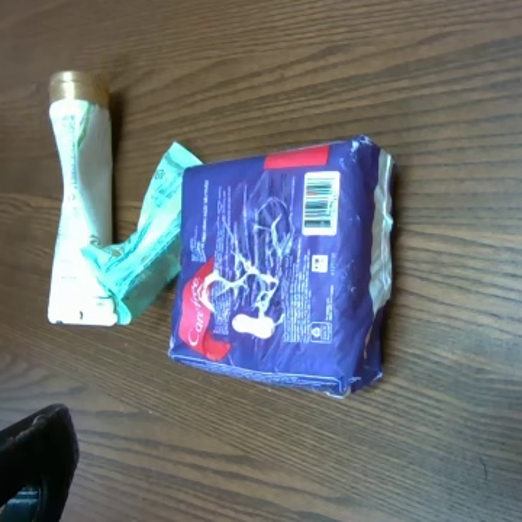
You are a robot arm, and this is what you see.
A person stands in front of the camera, facing it. Which of their hands, left or right, is farther from the white tube? Format: JSON
=> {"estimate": "left"}
If an object at the centre and the white tube were listed from right to left, would the white tube be listed after or before the centre object? Format: JSON
=> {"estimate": "after"}
A list sorted from nearest to farthest from the camera puts the purple pack before the white tube. Is that order correct or wrong? Format: JSON
=> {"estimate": "correct"}
If the robot exchanged the positions of the green packet at (x=135, y=266) and the purple pack, would the green packet at (x=135, y=266) appear on the left or right of the purple pack? Format: JSON
=> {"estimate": "right"}
If someone pokes the right side of the purple pack from the camera's perspective, does it slide closer or farther with respect to the green packet at (x=135, y=266)? Format: JSON
=> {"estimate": "closer"}
To get the white tube sharp after focusing on the purple pack, would the focus have to move closer in? Format: JSON
=> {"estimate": "no"}
